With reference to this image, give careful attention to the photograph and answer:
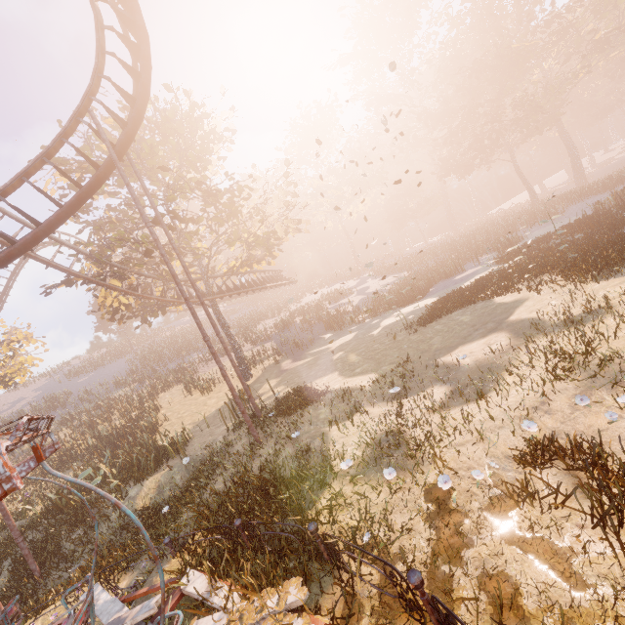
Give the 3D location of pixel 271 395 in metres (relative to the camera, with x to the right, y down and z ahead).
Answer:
(-2.16, 4.40, 16.66)

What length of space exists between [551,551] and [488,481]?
1542mm

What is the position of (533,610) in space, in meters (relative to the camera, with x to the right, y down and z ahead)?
(2.30, 3.10, 3.25)

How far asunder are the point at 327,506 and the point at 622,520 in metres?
4.26

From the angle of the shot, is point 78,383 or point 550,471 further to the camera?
point 78,383

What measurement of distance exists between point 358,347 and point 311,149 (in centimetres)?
4214

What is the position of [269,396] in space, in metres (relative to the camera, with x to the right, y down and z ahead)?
(-2.30, 4.47, 16.53)

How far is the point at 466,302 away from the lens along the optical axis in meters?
14.4

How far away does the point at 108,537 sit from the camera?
10.1 meters

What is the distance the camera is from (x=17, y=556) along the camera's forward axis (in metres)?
10.8

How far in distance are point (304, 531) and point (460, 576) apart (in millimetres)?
2342

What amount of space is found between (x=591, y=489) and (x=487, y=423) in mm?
2469

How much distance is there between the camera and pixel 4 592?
9.93 m

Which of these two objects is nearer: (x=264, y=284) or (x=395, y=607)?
(x=395, y=607)

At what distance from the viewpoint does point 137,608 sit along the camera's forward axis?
4.73 metres

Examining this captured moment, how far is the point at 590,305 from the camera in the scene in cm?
847

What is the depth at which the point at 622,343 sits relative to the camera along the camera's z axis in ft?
20.4

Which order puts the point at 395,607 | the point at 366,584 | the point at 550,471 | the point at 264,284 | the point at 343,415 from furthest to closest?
the point at 264,284 > the point at 343,415 > the point at 550,471 > the point at 366,584 > the point at 395,607

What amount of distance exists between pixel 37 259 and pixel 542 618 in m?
21.1

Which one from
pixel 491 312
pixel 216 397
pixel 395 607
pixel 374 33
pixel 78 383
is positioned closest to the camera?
pixel 395 607

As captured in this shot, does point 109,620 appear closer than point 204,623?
No

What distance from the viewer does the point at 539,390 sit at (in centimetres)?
633

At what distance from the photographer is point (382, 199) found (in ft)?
246
